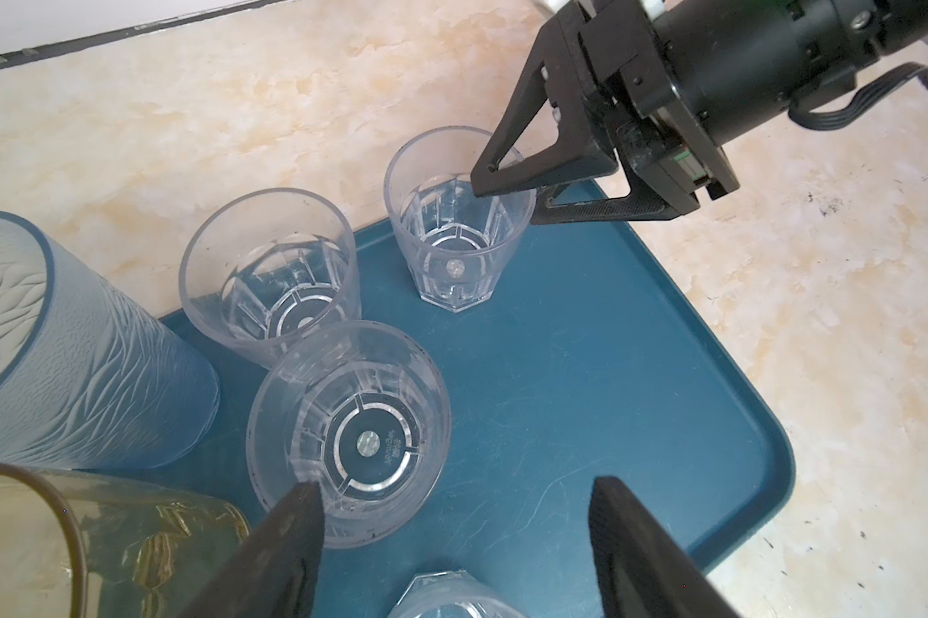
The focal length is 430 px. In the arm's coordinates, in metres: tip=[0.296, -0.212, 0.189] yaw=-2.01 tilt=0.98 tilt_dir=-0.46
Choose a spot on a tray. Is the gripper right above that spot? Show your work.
Tray: at (593, 382)
Where the gripper would land: (439, 514)
Gap right in the picture ≈ 0.101 m
Gap up in the picture ≈ 0.071 m
Picture right, in the arm's axes = (cos(yaw), sin(yaw)) = (cos(-2.01), sin(-2.01)) = (-0.425, -0.905)
Picture up, in the arm's axes = (-sin(yaw), cos(yaw)) = (0.905, -0.425)
Move = gap right × picture right + gap up × picture up = 0.101 × (-0.425, -0.905) + 0.071 × (0.905, -0.425) = (0.021, -0.122) m
New position = tip + move = (0.296, -0.212) + (0.021, -0.122) = (0.317, -0.334) m
Length of the move = √(0.021² + (-0.122)²) = 0.124 m
Lined up (within 0.02 m)? 0.124 ≥ 0.02, so no
